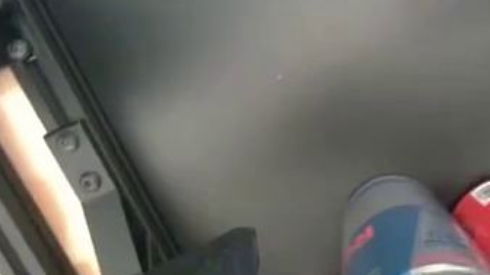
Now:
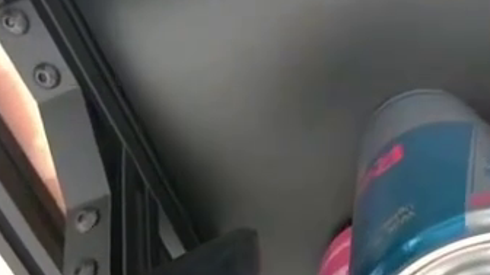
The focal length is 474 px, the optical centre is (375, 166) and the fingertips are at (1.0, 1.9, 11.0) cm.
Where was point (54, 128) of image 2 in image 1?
[95, 222]
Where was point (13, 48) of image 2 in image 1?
[65, 162]
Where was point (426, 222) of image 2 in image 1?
out of view
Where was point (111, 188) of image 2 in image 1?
[140, 267]
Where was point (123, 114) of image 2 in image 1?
[146, 207]
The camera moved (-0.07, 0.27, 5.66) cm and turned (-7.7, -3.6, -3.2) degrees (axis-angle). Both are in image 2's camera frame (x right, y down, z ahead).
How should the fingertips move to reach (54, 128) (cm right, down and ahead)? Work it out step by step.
Match in image 1: (95, 222)
Lens distortion: small
Without the rotation = (95, 222) rotated by (7.7, 3.6, 3.2) degrees = (134, 143)
Disparity in x = 134 - 54 = 80 px
Pixels from centre = 134 - 375 = -241 px
Depth = (focal length × move right - pixels from centre × move ahead) / disparity = (474 × (-0.07) - (-241) × 5.66) / 80 = (-33.18 - (-1364.06)) / 80 = 1330.88 / 80 = 16.6 cm
Right of the camera ≈ -11.4 cm
Down from the camera ≈ -1.3 cm
Offset = (right, down, depth) - fingertips = (-11.4, -1.3, 16.6) - (1.0, 1.9, 11.0) = (-12.4, -3.2, 5.6) cm
Is that point where the fingertips would close? no
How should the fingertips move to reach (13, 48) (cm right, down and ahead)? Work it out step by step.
Match in image 1: (65, 162)
Lens distortion: small
Without the rotation = (65, 162) rotated by (7.7, 3.6, 3.2) degrees = (105, 83)
Disparity in x = 105 - 13 = 92 px
Pixels from centre = 105 - 375 = -270 px
Depth = (focal length × move right - pixels from centre × move ahead) / disparity = (474 × (-0.07) - (-270) × 5.66) / 92 = (-33.18 - (-1528.2)) / 92 = 1495.02 / 92 = 16.3 cm
Right of the camera ≈ -12.6 cm
Down from the camera ≈ -4.1 cm
Offset = (right, down, depth) - fingertips = (-12.6, -4.1, 16.3) - (1.0, 1.9, 11.0) = (-13.6, -6.0, 5.3) cm
Is that point where the fingertips would close? no
